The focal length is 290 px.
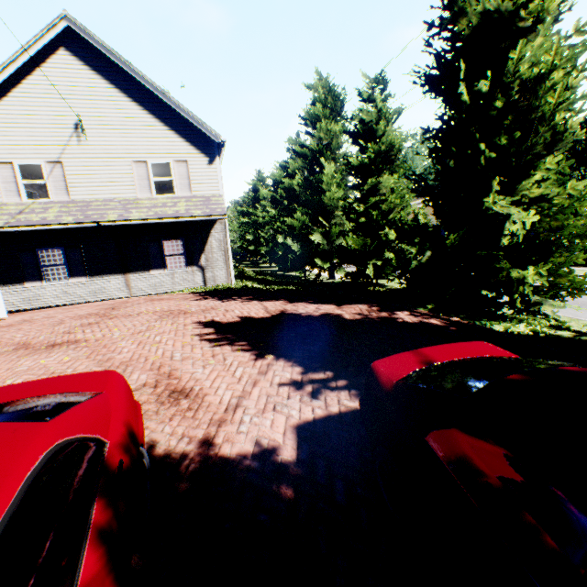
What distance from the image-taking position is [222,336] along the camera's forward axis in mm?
6727

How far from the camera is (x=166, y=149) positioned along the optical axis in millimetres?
13375

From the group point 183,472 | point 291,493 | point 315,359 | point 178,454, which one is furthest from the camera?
point 315,359

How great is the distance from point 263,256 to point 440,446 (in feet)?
109

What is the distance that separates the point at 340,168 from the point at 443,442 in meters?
18.2

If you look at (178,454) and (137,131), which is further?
(137,131)

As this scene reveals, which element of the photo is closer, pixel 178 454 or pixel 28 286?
pixel 178 454

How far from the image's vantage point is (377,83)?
40.2 feet

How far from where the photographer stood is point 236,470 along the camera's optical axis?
10.6 ft

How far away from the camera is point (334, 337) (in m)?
6.39

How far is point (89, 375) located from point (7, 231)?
12.5m

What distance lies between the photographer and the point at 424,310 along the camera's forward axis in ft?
26.0

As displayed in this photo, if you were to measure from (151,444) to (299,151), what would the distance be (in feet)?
56.4

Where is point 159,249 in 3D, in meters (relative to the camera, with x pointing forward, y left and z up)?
(13.98, 6.40, 2.12)

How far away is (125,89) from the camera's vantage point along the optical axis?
495 inches

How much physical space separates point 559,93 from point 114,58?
15.1 m

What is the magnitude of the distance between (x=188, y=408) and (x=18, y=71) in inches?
619

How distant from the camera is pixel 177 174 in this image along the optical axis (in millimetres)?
13656

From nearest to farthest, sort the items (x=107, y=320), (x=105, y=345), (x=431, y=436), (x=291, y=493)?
1. (x=431, y=436)
2. (x=291, y=493)
3. (x=105, y=345)
4. (x=107, y=320)

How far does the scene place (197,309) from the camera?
9.42 metres

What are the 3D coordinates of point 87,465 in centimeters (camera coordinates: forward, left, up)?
(192, 135, -113)

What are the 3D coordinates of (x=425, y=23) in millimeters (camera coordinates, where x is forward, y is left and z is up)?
(7621, -3418, 7014)
